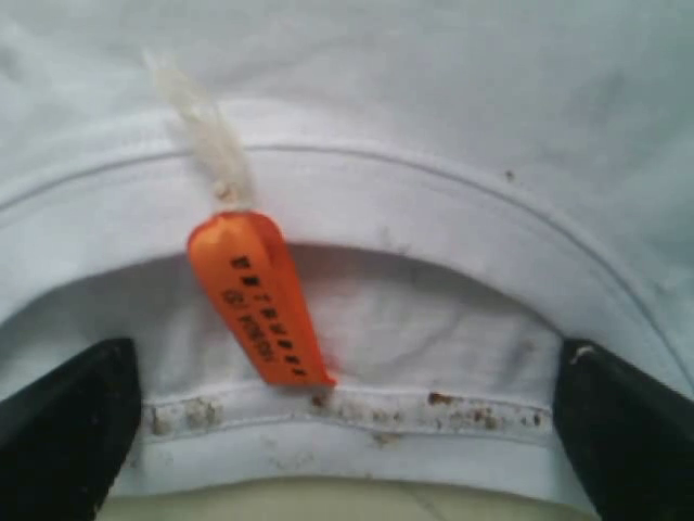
Prompt: Check whether the distance from the camera to pixel <541, 454> is below 5 cm. Return JSON.
Response: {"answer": false}

Prompt: Check whether the distance from the camera to pixel <405, 296> is below 5 cm. Return JSON.
Response: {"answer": false}

Prompt: Check whether the distance from the camera to pixel <344, 389> is below 5 cm. Return JSON.
Response: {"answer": false}

Prompt: Check whether the distance from the camera to pixel <479, 466> is below 5 cm. Return JSON.
Response: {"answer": false}

